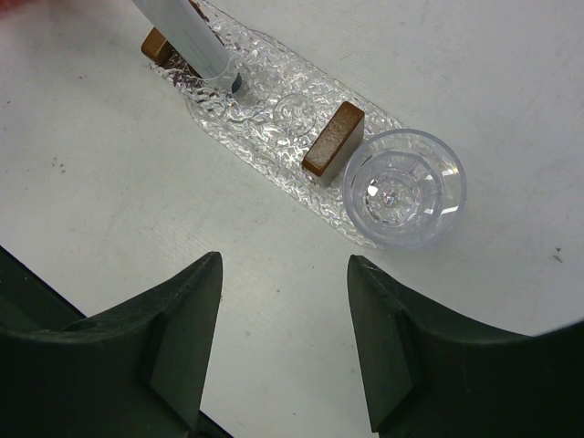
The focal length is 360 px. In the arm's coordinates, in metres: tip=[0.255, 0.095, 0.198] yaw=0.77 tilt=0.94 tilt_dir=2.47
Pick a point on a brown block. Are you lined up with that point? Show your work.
Brown block: at (339, 139)
Where the gripper would land if lowered straight down: (321, 250)
Gap right in the picture ≈ 0.020 m
Gap up in the picture ≈ 0.085 m
Picture right, in the arm's axes = (cos(yaw), sin(yaw)) = (cos(0.77), sin(0.77)) = (0.718, 0.696)
Picture up, in the arm's axes = (-sin(yaw), cos(yaw)) = (-0.696, 0.718)
Move = gap right · picture right + gap up · picture up = 0.020 · (0.718, 0.696) + 0.085 · (-0.696, 0.718) = (-0.045, 0.075) m
Goal = tip + move = (0.255, 0.095) + (-0.045, 0.075) = (0.210, 0.170) m
Distance to move = √((-0.045)² + 0.075²) = 0.087 m
Lined up (within 0.02 m)? 0.087 ≥ 0.02, so no
